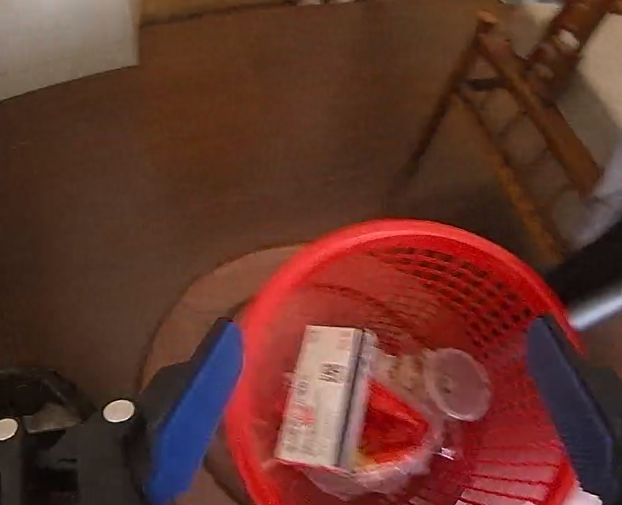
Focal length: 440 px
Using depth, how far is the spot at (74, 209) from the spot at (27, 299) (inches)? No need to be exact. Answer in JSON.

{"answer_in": 9}

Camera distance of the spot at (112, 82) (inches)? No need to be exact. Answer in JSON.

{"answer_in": 39}

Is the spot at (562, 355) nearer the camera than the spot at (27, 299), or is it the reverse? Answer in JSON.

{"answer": "spot at (562, 355)"}

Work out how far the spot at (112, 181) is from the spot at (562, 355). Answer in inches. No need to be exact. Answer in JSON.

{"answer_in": 37}

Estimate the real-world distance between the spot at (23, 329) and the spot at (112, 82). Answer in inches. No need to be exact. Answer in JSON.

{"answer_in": 25}

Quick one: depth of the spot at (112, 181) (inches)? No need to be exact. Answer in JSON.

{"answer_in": 35}

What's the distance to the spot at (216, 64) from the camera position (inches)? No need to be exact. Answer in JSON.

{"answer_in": 42}

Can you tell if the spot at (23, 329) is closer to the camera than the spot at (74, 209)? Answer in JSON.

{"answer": true}

